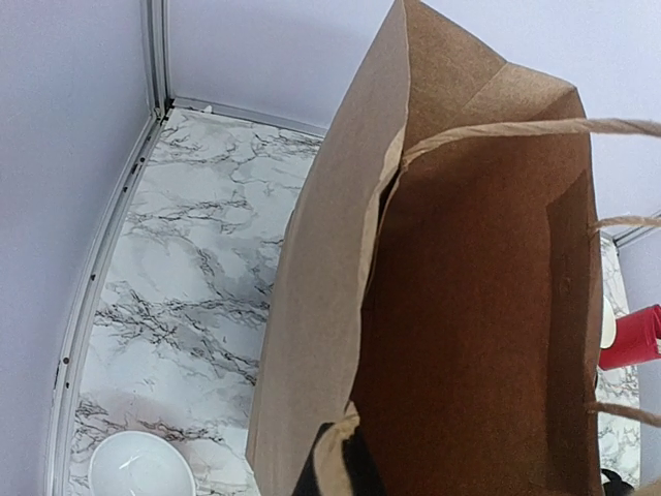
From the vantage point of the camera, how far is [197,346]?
15.23 inches

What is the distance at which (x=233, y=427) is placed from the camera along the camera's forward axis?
36.2 centimetres

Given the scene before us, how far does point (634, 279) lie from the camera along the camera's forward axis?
74.0cm

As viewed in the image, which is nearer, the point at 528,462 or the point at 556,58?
the point at 528,462

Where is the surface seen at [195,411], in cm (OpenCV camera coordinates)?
(-16.4, 18.2, 35.5)

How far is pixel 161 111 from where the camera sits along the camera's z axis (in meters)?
0.527

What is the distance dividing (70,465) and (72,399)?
84 millimetres

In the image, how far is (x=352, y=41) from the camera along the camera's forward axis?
436 millimetres

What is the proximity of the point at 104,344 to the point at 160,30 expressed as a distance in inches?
17.35

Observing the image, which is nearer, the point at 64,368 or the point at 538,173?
the point at 538,173

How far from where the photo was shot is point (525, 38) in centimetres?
38.4

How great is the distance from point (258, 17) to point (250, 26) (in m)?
0.020

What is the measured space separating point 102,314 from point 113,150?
24.4cm

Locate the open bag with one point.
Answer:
(474, 311)

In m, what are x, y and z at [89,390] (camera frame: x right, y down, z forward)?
(-0.294, 0.161, 0.322)

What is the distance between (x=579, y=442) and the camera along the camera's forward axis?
0.118 metres

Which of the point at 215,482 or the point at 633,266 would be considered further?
the point at 633,266

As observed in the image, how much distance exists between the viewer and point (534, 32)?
1.218ft
